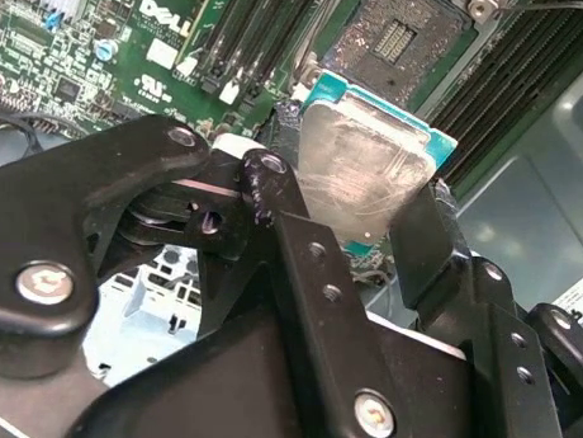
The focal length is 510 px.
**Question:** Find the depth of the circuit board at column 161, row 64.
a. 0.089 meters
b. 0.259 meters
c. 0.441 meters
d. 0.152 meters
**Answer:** b. 0.259 meters

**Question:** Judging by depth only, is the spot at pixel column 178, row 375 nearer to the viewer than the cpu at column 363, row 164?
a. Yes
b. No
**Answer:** a. Yes

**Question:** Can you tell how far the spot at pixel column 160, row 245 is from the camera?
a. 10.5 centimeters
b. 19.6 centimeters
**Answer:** a. 10.5 centimeters

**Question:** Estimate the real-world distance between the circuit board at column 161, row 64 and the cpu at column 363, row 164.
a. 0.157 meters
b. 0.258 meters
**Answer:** a. 0.157 meters

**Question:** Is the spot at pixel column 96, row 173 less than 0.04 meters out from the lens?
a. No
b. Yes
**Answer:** a. No

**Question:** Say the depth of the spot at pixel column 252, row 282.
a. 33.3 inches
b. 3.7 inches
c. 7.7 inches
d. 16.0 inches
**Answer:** b. 3.7 inches

